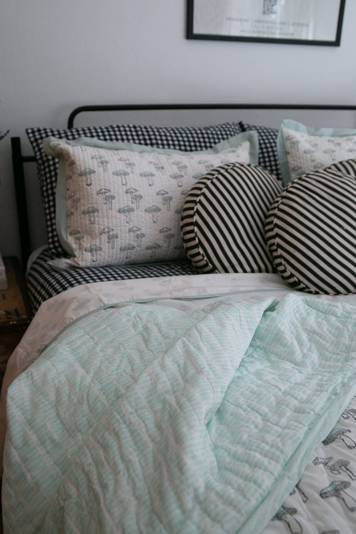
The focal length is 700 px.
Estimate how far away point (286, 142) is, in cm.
242.8
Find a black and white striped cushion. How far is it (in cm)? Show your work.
Pixel: (229, 219)
Edge pixels: (217, 271), (242, 164)
Apparent size = sqrt((242 - 217)**2 + (271 - 164)**2) = 110 px
Actual size ~ 33.6 cm
Distance = focal length * actual size / apparent size = 700 * 33.6 / 110 = 213.8 cm
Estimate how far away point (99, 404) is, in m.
1.483
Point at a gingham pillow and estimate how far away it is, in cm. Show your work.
Pixel: (115, 135)
Edge pixels: (39, 178), (237, 124)
Apparent size = sqrt((237 - 39)**2 + (178 - 124)**2) = 205 px
Actual size ~ 68.2 cm
Distance = focal length * actual size / apparent size = 700 * 68.2 / 205 = 232.9 cm
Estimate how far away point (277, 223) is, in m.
2.079
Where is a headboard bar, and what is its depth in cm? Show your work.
Pixel: (21, 197)
Edge pixels: (16, 137), (24, 270)
Apparent size = sqrt((24 - 16)**2 + (270 - 137)**2) = 133 px
Actual size ~ 46.6 cm
Distance = focal length * actual size / apparent size = 700 * 46.6 / 133 = 245.3 cm
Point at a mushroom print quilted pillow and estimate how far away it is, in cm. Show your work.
Pixel: (128, 197)
Edge pixels: (58, 225), (258, 148)
Apparent size = sqrt((258 - 58)**2 + (225 - 148)**2) = 214 px
Actual size ~ 66.1 cm
Distance = focal length * actual size / apparent size = 700 * 66.1 / 214 = 216.2 cm
